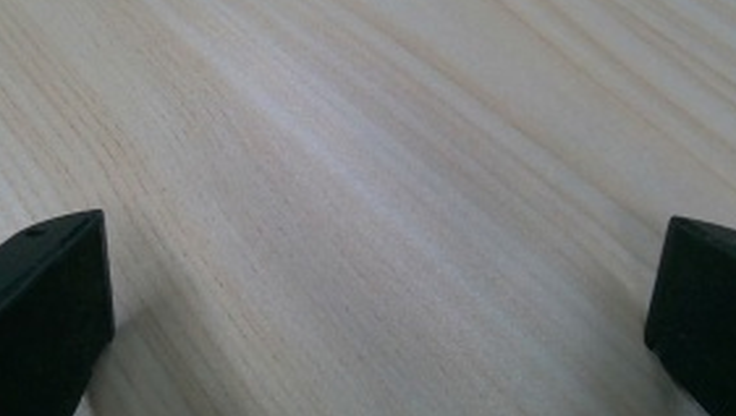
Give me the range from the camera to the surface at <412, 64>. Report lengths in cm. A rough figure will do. 13
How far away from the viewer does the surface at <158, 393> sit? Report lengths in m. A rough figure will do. 0.09
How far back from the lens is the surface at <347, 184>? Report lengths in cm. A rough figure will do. 11
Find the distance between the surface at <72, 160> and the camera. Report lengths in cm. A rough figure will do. 11
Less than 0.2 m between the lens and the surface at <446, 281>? Yes
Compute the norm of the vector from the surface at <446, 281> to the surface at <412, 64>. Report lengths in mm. 50
